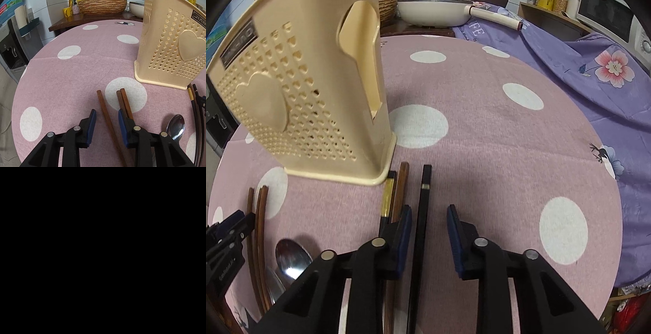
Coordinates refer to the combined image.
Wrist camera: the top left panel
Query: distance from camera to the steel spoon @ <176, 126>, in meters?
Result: roughly 0.083 m
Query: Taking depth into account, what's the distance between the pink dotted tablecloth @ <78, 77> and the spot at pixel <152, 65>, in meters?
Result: roughly 0.134 m
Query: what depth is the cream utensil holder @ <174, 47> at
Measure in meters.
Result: roughly 0.085 m
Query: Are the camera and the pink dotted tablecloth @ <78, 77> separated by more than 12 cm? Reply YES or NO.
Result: YES
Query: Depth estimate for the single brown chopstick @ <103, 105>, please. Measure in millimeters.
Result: roughly 133 mm
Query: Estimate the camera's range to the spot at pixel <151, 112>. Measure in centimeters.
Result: roughly 12.2 cm
